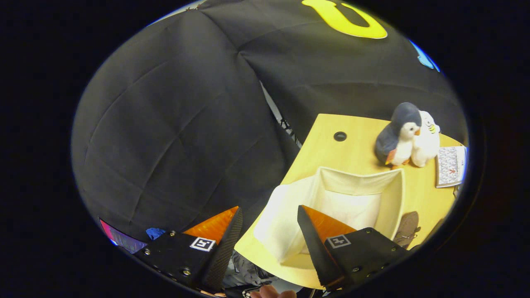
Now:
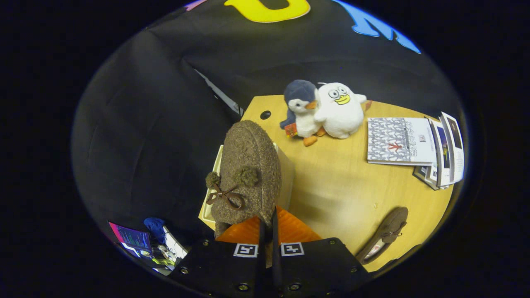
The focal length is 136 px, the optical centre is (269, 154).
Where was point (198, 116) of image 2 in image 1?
[248, 124]
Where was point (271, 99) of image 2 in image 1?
[343, 119]
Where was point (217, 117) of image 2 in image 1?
[266, 129]
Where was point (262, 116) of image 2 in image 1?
[336, 138]
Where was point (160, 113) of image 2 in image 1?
[201, 108]
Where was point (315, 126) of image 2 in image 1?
[411, 153]
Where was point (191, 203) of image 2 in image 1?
hidden
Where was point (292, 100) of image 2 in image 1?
[408, 123]
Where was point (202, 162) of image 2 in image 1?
[239, 179]
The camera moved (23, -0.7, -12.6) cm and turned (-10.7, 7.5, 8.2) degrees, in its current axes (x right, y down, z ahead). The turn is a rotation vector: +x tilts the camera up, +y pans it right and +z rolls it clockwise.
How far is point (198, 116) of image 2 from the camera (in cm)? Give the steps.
In image 1: (248, 124)
Lens distortion: too large to triangulate
Estimated depth ≈ 81.2 cm
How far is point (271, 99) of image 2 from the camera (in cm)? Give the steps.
In image 1: (343, 119)
Lens distortion: too large to triangulate
Estimated depth ≈ 68.0 cm
